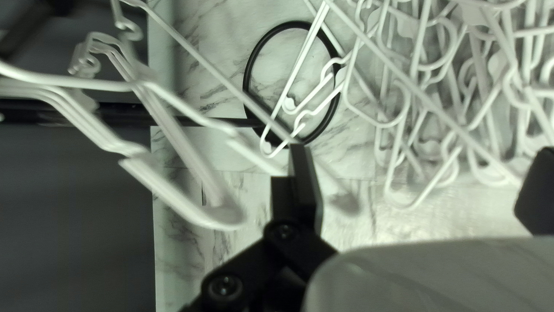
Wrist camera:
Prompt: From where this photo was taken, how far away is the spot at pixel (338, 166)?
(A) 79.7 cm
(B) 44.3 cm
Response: (B) 44.3 cm

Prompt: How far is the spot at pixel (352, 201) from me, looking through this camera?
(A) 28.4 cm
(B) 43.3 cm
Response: (B) 43.3 cm

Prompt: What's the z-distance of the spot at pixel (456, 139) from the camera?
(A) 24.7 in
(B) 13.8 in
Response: (B) 13.8 in

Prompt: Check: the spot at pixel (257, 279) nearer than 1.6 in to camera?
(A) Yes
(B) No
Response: (B) No

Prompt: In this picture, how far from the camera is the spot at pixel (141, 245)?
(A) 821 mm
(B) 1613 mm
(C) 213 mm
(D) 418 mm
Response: (A) 821 mm

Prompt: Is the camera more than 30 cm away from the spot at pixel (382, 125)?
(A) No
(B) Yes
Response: (B) Yes

